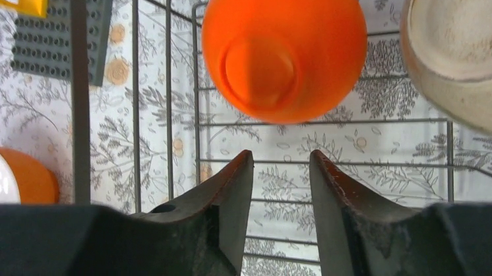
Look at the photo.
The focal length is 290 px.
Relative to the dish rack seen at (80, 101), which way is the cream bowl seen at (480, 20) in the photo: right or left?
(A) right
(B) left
A
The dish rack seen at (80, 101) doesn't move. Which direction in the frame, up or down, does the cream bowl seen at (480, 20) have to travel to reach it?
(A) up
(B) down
B
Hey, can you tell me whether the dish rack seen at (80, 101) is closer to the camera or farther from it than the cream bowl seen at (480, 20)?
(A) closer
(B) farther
B
